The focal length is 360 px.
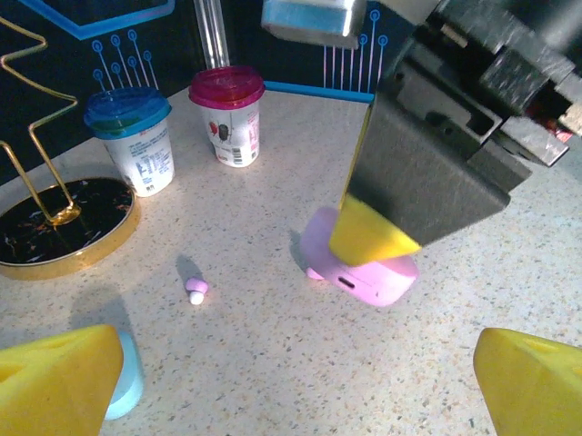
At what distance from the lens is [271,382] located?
0.832 ft

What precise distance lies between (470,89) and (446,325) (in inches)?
8.63

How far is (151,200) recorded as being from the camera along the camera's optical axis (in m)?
0.437

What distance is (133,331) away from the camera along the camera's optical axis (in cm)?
29.3

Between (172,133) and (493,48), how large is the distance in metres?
0.547

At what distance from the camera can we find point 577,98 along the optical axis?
0.344ft

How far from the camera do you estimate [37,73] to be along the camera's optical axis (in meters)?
0.495

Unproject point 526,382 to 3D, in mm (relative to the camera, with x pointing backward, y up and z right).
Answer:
(-76, -36, 51)

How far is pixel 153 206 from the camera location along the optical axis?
427mm

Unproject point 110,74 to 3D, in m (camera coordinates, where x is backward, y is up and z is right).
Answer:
(-0.591, 0.241, -0.304)

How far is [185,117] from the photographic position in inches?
24.74

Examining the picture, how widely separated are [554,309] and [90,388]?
13.20 inches

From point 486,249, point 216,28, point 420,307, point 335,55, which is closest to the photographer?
point 420,307

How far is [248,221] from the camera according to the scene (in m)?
0.396

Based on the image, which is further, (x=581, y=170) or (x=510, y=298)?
(x=581, y=170)

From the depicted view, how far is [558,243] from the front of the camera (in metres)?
0.343

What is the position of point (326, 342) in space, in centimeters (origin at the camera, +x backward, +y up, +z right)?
(-27.6, -9.8, 2.8)

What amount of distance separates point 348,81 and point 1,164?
23.06 inches

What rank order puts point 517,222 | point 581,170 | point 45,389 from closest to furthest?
point 45,389, point 517,222, point 581,170

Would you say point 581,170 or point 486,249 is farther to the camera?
point 581,170

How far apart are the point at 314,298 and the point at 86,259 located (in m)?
0.229

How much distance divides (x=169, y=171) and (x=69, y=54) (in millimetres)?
265

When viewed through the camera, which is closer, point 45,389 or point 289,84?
point 45,389
